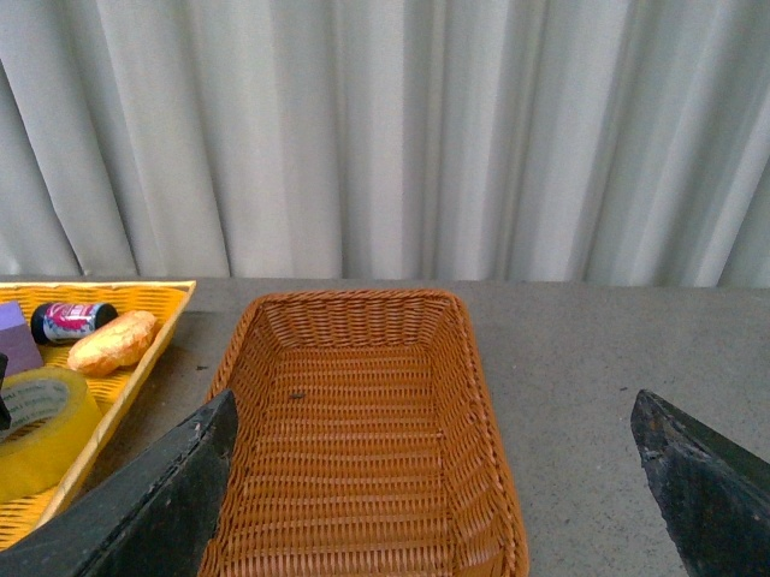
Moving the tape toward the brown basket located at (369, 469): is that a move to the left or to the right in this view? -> right
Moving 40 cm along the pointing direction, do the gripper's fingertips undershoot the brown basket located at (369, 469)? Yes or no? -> no
